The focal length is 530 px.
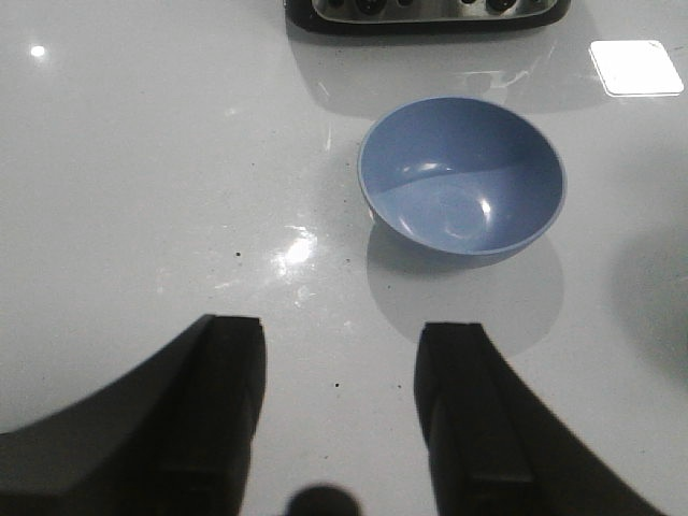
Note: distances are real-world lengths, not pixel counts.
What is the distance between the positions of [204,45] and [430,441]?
476 mm

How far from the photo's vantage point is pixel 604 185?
16.02 inches

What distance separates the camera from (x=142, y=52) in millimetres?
491

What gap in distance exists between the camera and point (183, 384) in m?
0.090

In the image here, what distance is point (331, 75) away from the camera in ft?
1.558

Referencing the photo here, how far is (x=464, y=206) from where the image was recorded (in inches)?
15.44

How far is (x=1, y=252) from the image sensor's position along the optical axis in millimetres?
373

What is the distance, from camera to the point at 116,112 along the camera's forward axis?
0.449m

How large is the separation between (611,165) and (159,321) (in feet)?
1.168

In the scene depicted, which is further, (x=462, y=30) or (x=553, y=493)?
(x=462, y=30)

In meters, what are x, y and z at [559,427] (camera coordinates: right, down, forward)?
(0.033, 0.030, 0.082)

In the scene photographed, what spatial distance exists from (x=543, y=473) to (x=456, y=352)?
0.102 feet

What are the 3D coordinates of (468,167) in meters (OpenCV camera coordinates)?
(0.094, -0.051, 0.403)

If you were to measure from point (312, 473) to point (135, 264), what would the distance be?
184 mm

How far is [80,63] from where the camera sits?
48.2cm

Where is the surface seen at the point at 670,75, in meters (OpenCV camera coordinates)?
(0.290, -0.141, 0.473)

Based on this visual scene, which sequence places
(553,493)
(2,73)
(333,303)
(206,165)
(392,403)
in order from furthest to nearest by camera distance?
(2,73) → (206,165) → (333,303) → (392,403) → (553,493)

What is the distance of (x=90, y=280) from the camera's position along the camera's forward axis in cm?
36.1

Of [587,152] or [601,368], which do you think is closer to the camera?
[601,368]

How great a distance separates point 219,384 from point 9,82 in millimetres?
492

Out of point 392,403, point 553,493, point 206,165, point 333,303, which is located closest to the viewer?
point 553,493

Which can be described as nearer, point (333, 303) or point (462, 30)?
point (333, 303)

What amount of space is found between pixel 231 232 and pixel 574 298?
0.242 m
